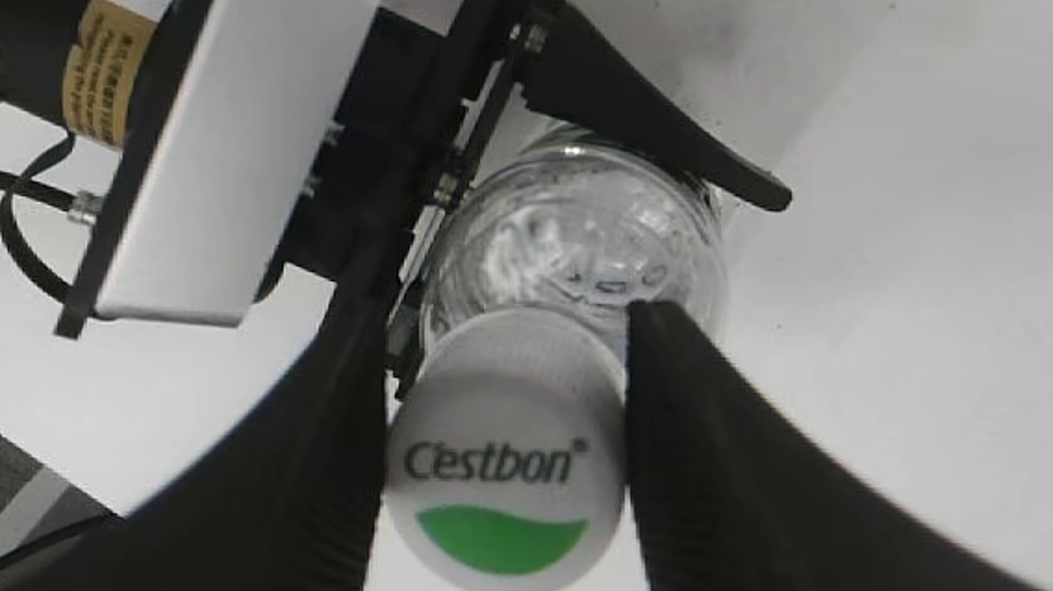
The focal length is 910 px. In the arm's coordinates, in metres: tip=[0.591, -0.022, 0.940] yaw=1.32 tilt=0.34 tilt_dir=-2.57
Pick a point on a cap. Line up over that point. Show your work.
Cap: pixel (499, 484)
Going straight down, the gripper lands at: (511, 371)
Error right in the picture ~ 0.002 m
Error up in the picture ~ -0.009 m
Picture right, in the arm's axes = (cos(yaw), sin(yaw)) = (cos(1.32), sin(1.32)) = (0.248, 0.969)
Picture up, in the arm's axes = (-sin(yaw), cos(yaw)) = (-0.969, 0.248)
Move = error right * picture right + error up * picture up = 0.002 * (0.248, 0.969) + (-0.009) * (-0.969, 0.248) = (0.009, 0.000) m
Target = tip + move = (0.591, -0.022) + (0.009, 0.000) = (0.600, -0.022) m
Length of the move = sqrt(0.009**2 + 0.000**2) = 0.009 m
Lined up to begin with (within 0.02 m)? 0.009 < 0.02, so yes
